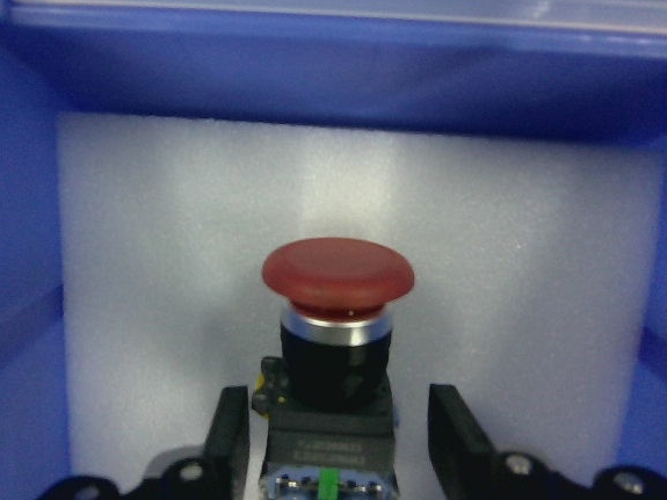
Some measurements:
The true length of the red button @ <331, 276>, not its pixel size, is 3.8 centimetres.
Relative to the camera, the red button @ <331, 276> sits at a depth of 13.0 centimetres.
